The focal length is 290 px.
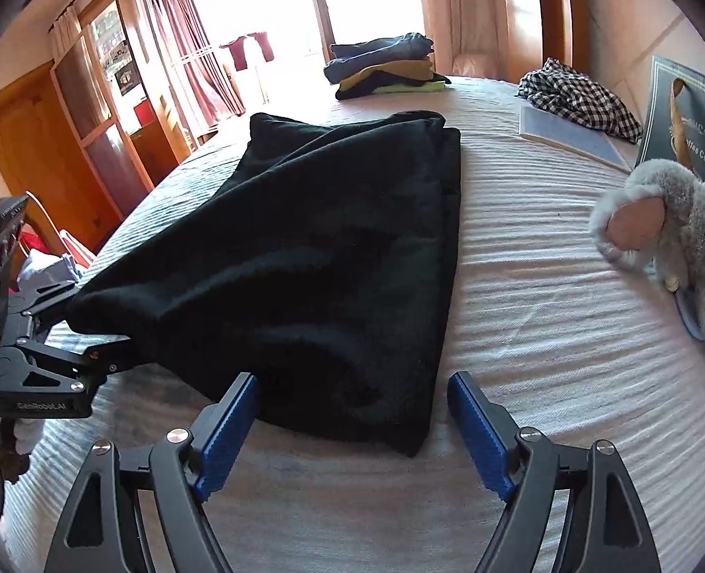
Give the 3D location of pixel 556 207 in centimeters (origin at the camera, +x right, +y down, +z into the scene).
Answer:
(15.9, -6.3, 18.2)

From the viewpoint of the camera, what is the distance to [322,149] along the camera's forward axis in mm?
182

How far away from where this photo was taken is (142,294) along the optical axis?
0.448ft

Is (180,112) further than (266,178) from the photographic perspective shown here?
Yes

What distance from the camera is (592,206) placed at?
176 millimetres

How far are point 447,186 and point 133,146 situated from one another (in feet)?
8.931

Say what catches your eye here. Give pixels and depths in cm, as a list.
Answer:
- flat booklet (571, 136): 27.5 cm

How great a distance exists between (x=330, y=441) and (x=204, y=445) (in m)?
0.058

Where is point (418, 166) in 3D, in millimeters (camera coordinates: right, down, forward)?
(48, -87, 195)

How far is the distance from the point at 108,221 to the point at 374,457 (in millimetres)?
3267

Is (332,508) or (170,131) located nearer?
(332,508)

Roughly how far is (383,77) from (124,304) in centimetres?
56.3

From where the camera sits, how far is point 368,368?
0.375 feet

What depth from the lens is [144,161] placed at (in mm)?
1888

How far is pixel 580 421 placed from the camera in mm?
88

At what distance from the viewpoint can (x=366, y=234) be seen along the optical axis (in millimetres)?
161

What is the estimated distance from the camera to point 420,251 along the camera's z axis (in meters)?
0.152
